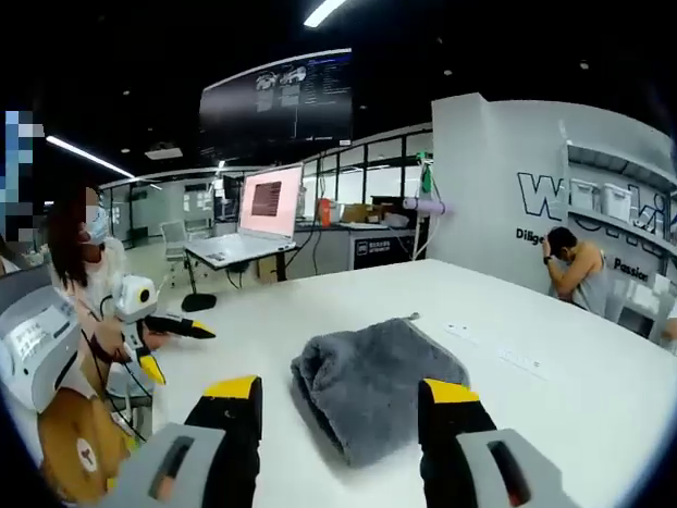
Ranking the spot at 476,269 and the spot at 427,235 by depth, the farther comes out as the spot at 427,235.
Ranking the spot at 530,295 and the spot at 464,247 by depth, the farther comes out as the spot at 464,247.
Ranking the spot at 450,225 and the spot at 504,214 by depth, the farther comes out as the spot at 450,225.
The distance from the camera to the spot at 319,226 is 227 centimeters.
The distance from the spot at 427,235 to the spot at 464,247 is 50 centimeters.
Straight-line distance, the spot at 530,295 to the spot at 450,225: 196 centimeters.
